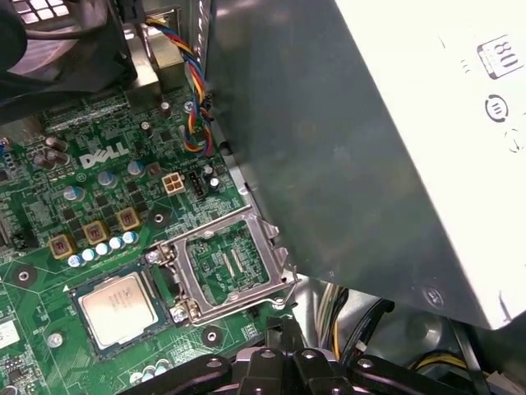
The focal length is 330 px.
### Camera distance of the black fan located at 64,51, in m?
0.132 m

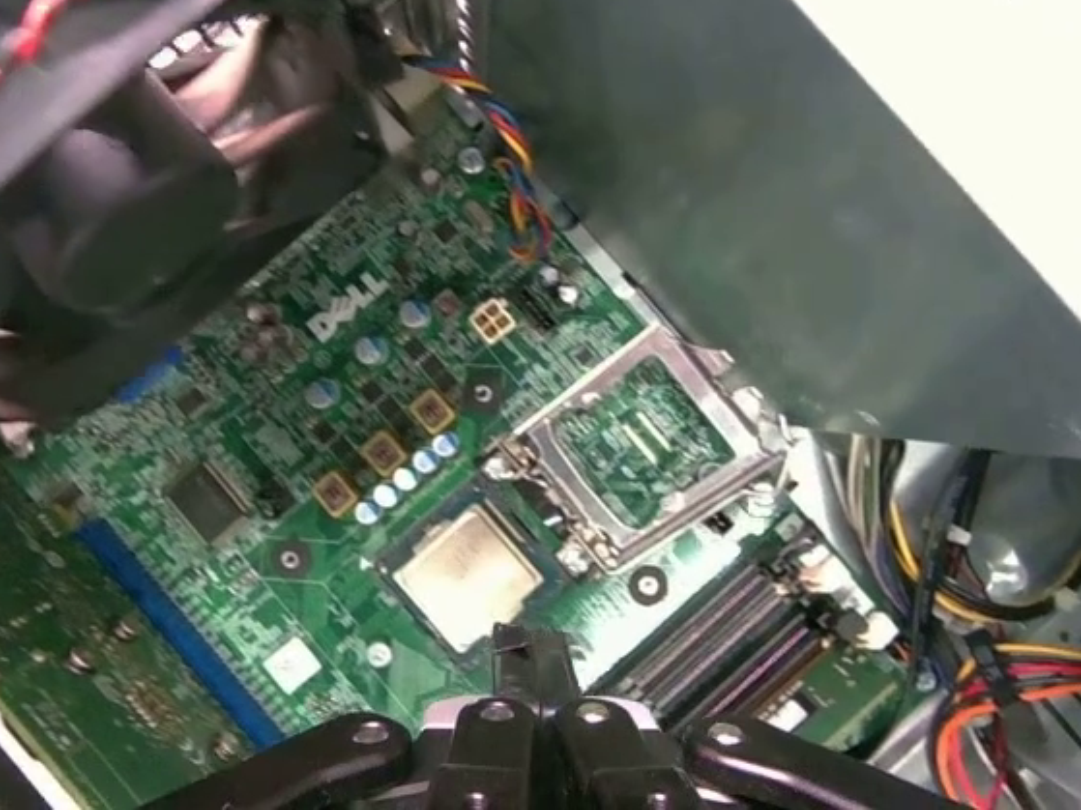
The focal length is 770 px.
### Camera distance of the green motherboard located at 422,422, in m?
0.228 m

